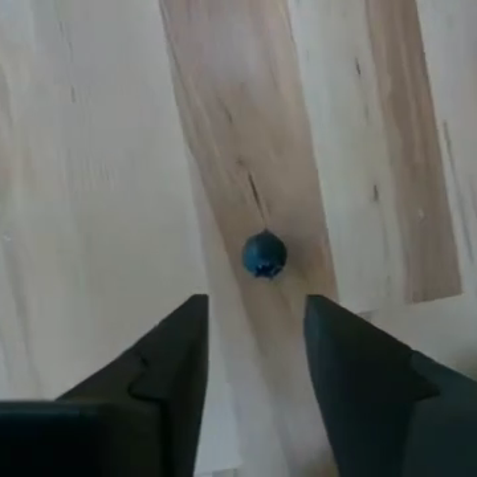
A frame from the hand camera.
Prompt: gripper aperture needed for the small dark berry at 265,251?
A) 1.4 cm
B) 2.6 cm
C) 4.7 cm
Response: A

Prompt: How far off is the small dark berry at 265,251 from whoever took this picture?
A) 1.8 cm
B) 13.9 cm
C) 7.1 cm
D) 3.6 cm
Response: B

